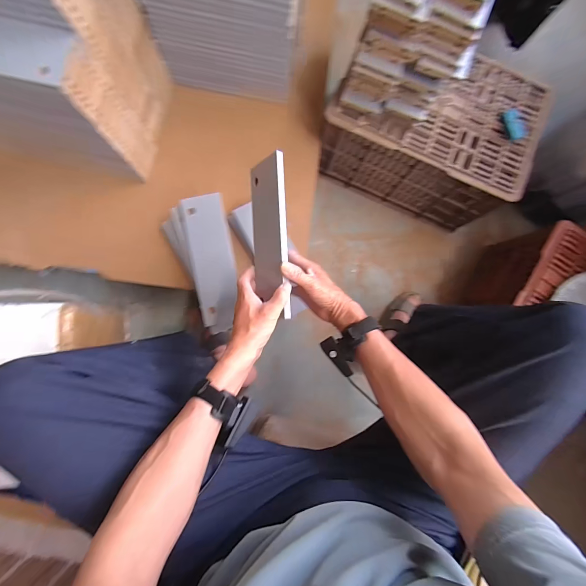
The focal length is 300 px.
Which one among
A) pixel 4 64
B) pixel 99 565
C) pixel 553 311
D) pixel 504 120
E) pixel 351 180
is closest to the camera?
pixel 99 565

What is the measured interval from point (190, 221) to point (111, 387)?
349 mm

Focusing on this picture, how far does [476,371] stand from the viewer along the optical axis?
1.563ft

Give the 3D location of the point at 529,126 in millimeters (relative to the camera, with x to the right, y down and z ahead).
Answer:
(512, -362, 629)

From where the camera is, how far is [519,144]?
633mm

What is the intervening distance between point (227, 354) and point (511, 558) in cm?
34.0

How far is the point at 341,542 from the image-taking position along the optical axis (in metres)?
0.305

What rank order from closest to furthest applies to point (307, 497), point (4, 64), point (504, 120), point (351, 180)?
1. point (307, 497)
2. point (4, 64)
3. point (504, 120)
4. point (351, 180)

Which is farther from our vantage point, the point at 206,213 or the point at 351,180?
the point at 351,180

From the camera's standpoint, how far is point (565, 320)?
0.360 meters

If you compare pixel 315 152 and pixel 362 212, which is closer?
pixel 315 152

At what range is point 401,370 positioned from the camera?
412 millimetres

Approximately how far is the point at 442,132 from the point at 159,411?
74.0cm

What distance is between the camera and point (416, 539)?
0.335 metres

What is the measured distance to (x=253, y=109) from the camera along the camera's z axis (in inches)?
25.74

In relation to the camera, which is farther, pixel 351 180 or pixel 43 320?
pixel 351 180

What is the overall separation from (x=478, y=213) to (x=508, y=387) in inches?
19.95

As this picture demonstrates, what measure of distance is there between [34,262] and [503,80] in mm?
1085

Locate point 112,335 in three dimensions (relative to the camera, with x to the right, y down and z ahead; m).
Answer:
(-0.416, 0.097, 0.702)

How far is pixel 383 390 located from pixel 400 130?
0.530 meters

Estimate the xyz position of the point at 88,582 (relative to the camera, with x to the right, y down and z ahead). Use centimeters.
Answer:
(-17.2, 24.5, 25.9)

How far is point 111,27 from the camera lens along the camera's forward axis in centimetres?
47.3

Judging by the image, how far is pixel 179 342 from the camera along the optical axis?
0.592 meters
